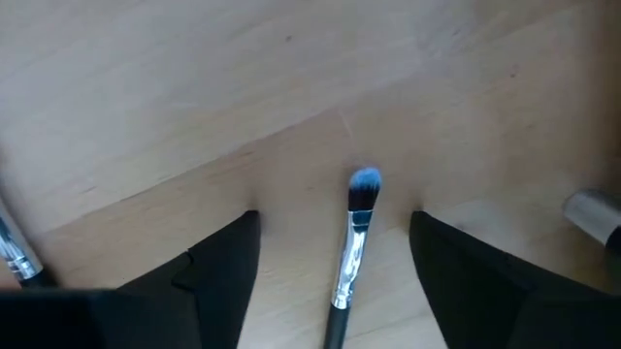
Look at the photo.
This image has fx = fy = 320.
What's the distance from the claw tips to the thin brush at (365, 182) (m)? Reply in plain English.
The thin brush at (365, 182) sits 0.022 metres from the gripper's fingertips.
